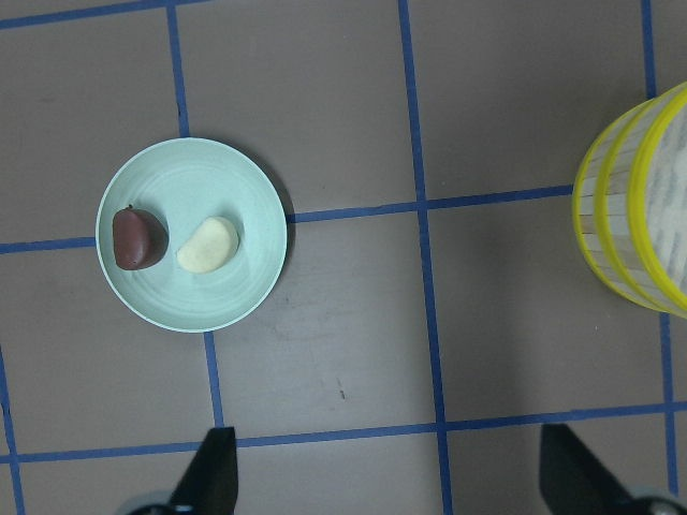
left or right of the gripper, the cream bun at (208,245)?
left
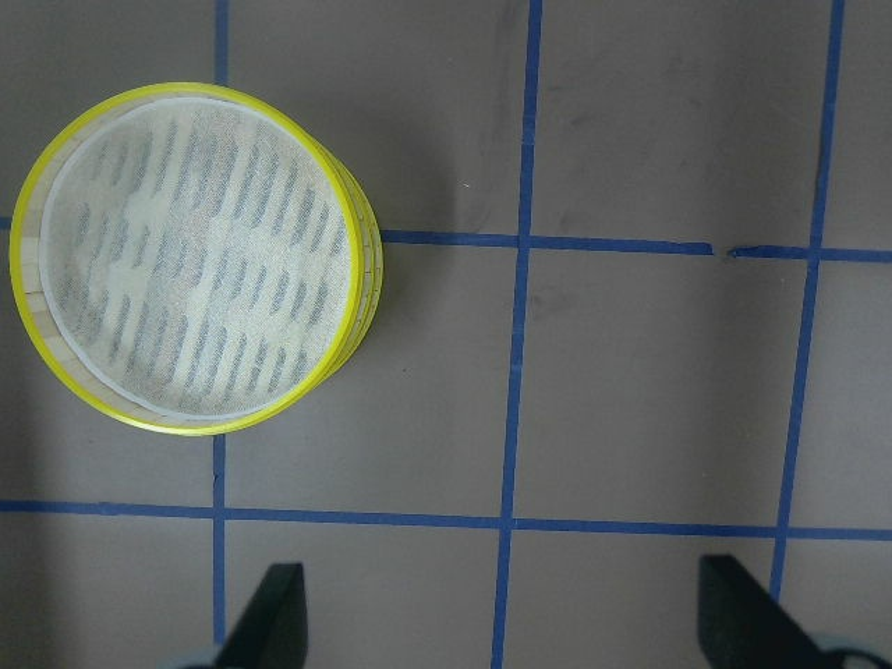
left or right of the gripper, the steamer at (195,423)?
left
